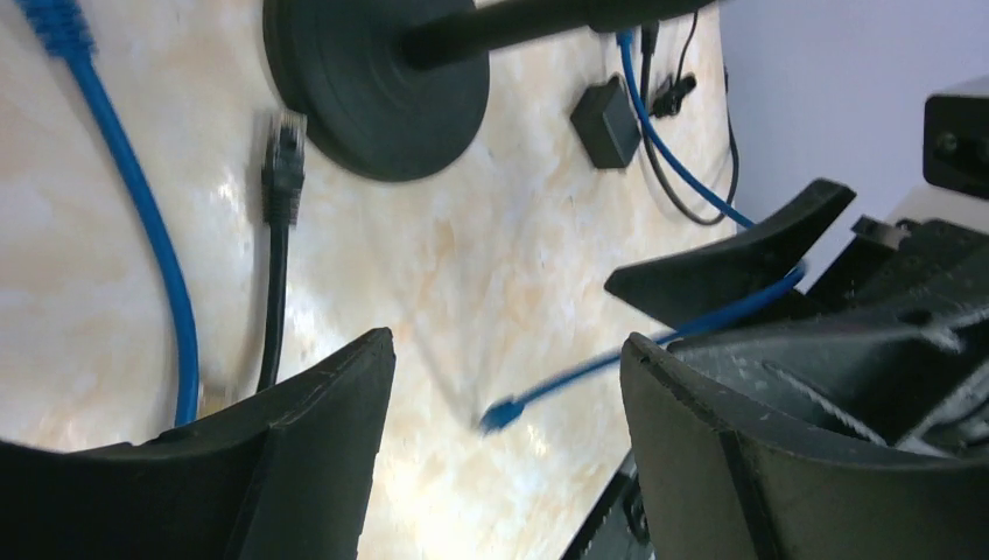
need width of the black ribbed switch box seen at column 602, row 117
I need it in cm.
Approx. 4.3 cm
Need depth of the black ribbed switch box seen at column 602, row 117 from the camera. I need it in cm.
Approx. 32.1 cm
